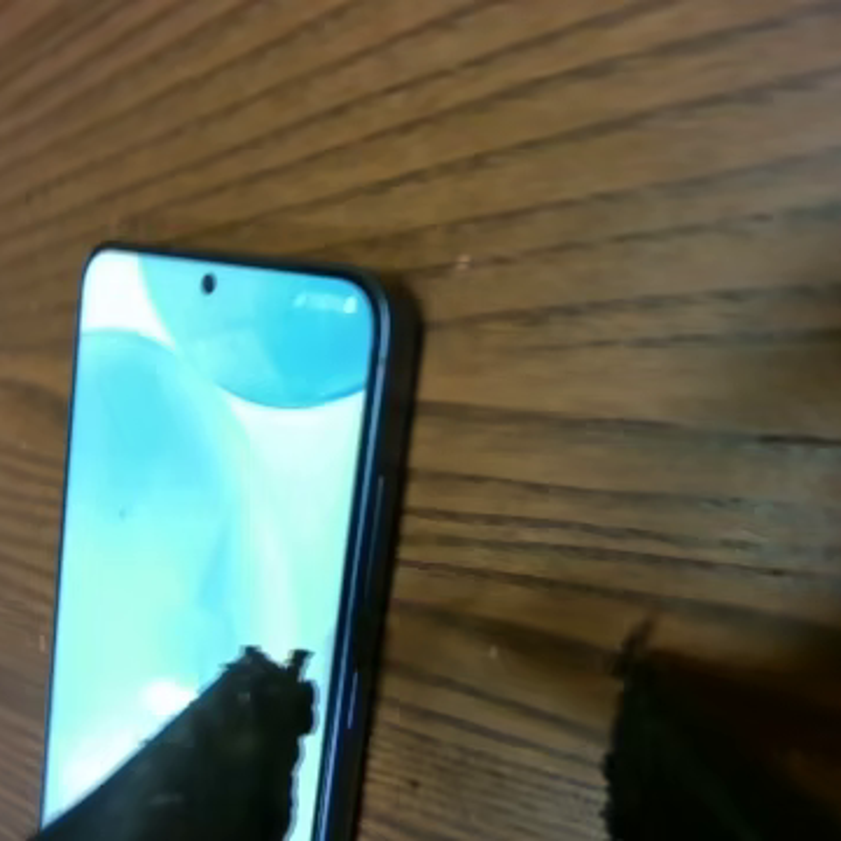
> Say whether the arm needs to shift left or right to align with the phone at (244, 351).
left
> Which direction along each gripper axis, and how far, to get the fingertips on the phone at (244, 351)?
0.035 m left, 0.031 m up, 0.041 m forward
